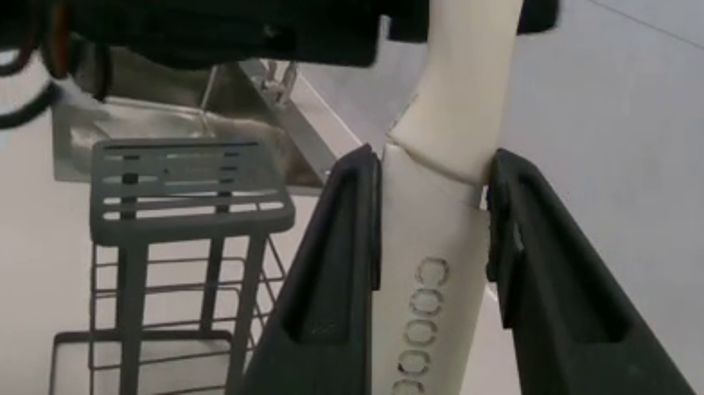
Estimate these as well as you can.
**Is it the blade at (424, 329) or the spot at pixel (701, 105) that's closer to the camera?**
The blade at (424, 329).

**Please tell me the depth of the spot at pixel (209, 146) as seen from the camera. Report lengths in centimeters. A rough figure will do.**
43 centimeters.

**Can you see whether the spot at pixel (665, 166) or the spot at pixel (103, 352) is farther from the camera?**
The spot at pixel (665, 166).

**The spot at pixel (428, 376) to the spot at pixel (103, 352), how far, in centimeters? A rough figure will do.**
44 centimeters.

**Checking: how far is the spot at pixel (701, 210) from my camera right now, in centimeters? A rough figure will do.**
55 centimeters.

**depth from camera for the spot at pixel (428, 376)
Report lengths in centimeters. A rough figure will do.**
13 centimeters.

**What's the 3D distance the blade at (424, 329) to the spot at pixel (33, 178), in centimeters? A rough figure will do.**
67 centimeters.

